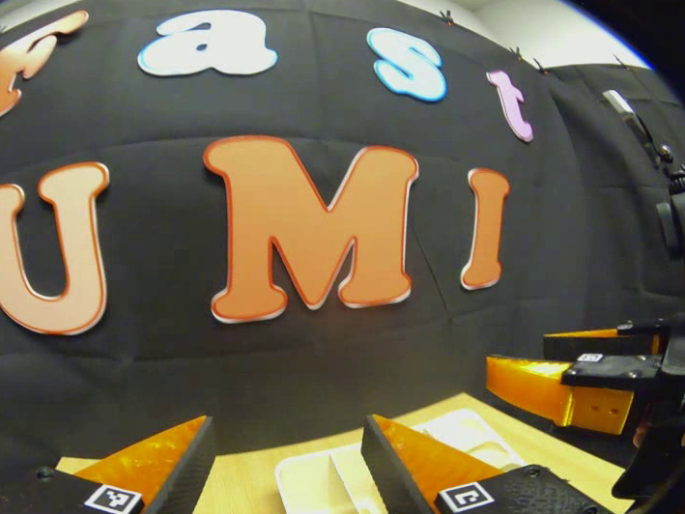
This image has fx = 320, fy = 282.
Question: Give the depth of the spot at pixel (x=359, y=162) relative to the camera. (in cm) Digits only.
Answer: 52.2

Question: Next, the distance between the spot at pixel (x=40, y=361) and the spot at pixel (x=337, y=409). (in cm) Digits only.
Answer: 63.2

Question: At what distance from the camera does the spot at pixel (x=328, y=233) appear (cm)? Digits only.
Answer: 51.0

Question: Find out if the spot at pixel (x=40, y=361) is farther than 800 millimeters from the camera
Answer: Nope

